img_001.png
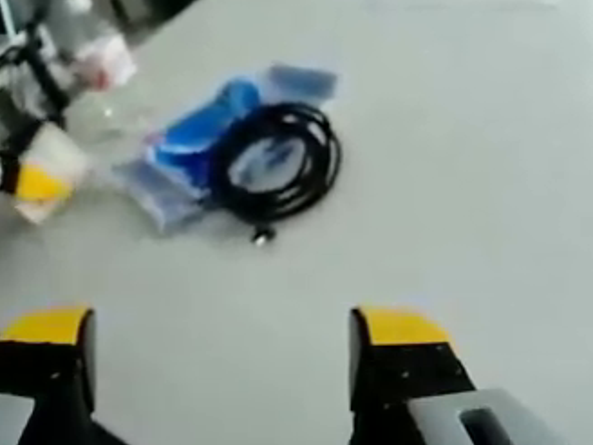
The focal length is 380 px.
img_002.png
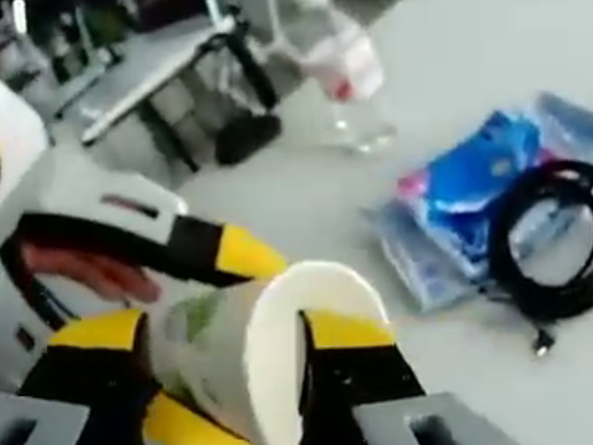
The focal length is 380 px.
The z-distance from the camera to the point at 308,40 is 0.318 meters.
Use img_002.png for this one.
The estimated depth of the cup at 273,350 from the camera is 0.103 meters.
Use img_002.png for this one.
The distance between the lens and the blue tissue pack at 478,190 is 0.257 meters.
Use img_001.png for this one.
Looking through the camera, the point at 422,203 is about 0.252 meters away.
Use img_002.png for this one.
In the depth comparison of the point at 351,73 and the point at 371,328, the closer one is the point at 371,328.
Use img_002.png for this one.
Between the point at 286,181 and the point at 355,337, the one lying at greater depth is the point at 286,181.
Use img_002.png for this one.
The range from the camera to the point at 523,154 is 0.241 meters.
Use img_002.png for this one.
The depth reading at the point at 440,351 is 0.214 meters.
